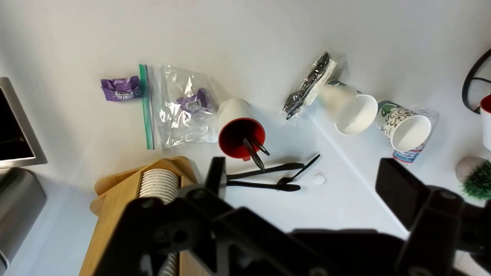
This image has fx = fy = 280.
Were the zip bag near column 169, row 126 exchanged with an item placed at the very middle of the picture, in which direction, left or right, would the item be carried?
Left

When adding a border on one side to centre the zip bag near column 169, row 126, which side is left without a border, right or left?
Right

